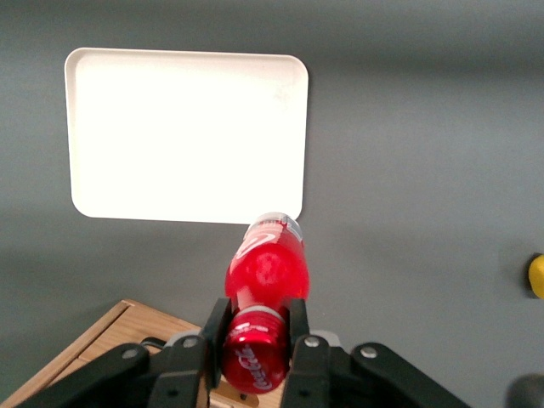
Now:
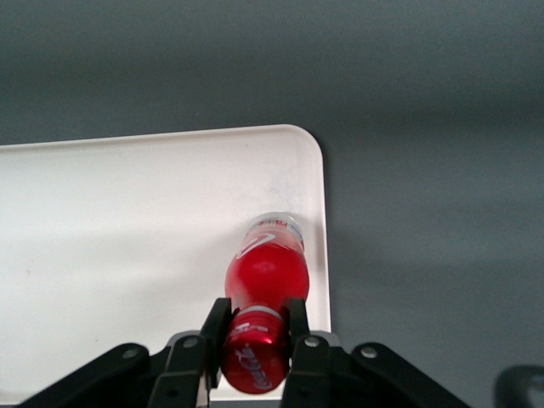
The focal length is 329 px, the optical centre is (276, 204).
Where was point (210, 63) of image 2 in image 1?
[246, 12]
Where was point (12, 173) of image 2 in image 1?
[110, 68]
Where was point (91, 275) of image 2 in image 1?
[156, 140]
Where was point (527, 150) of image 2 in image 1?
[426, 89]
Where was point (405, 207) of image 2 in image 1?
[353, 115]
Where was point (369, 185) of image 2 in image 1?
[334, 100]
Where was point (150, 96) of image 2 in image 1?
[206, 28]
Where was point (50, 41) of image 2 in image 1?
out of view
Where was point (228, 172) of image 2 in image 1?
[250, 82]
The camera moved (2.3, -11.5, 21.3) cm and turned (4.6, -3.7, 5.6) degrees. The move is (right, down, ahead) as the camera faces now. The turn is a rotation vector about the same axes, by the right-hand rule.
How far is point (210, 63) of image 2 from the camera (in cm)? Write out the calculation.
In image 1: (246, 12)
Lens distortion: small
With the camera's turn undone = (246, 12) rotated by (-4.6, 3.7, -5.6) degrees = (252, 49)
Disparity in x = 252 - 210 = 42 px
Pixels from centre = 252 - 276 = -24 px
Depth = (focal length * move right - pixels from centre * move ahead) / disparity = (329 * 2.3 - (-24) * 21.3) / 42 = (756.7 - (-511.2)) / 42 = 1267.9 / 42 = 30.2 cm
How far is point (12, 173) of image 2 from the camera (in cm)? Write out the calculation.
In image 1: (110, 68)
Lens distortion: small
With the camera's turn undone = (110, 68) rotated by (-4.6, 3.7, -5.6) degrees = (129, 116)
Disparity in x = 129 - 12 = 117 px
Pixels from centre = 129 - 276 = -147 px
Depth = (focal length * move right - pixels from centre * move ahead) / disparity = (329 * 2.3 - (-147) * 21.3) / 117 = (756.7 - (-3131.1)) / 117 = 3887.8 / 117 = 33.2 cm
